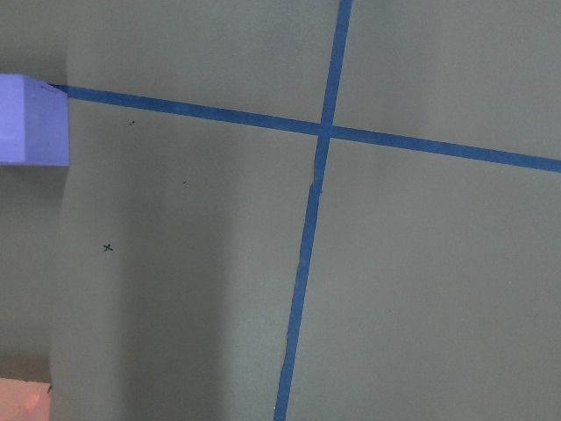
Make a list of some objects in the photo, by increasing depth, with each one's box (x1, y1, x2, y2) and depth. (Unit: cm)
purple block: [0, 74, 69, 166]; 28.4 cm
pink block: [0, 378, 50, 421]; 31.6 cm

